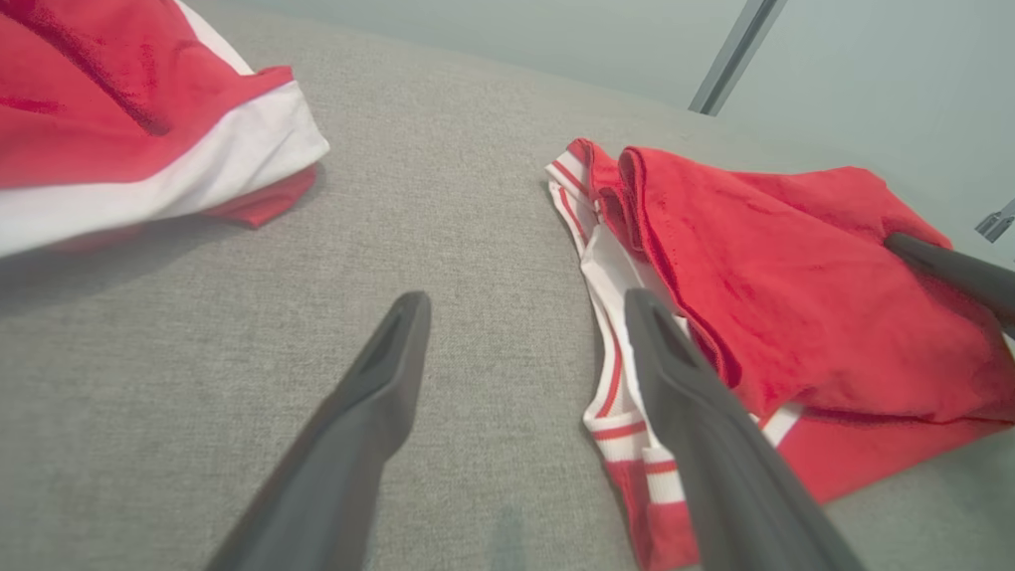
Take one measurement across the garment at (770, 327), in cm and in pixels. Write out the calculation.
Physical size ≈ 15.3 cm
Opposite edges: (703, 166), (840, 495)
Size in the image = √((840 − 703)² + (495 − 166)²) = 356 px
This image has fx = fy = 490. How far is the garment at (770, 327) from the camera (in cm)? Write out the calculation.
Depth = focal length × physical size / size in the image = 490 × 15.3 / 356 = 21.1 cm
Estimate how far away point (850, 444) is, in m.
0.21
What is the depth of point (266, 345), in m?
0.16
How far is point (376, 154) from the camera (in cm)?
25.3
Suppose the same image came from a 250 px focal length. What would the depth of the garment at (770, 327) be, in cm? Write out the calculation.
Depth = focal length × physical size / size in the image = 250 × 15.3 / 356 = 10.7 cm
